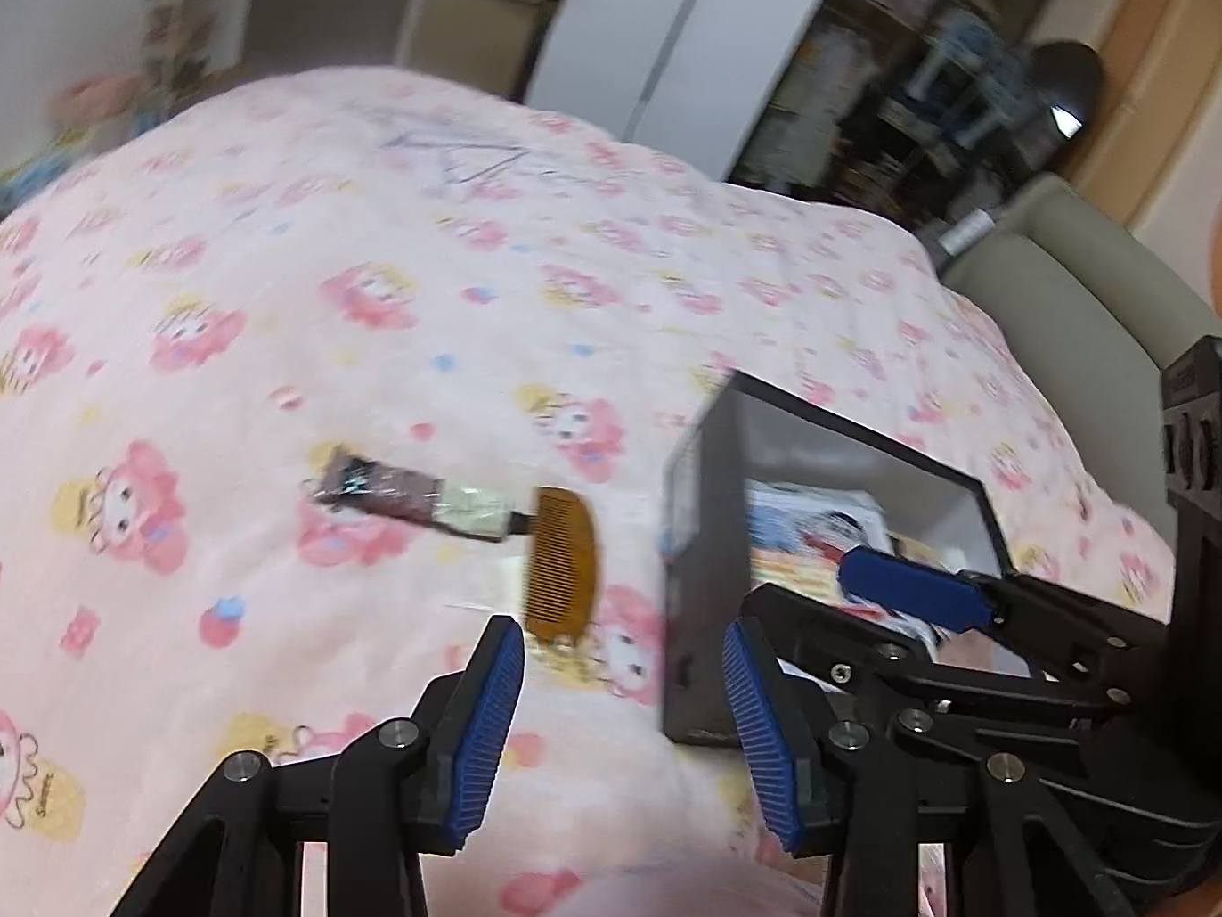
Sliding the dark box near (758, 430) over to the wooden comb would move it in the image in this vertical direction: down.
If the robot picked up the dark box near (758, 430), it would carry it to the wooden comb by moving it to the left in the frame.
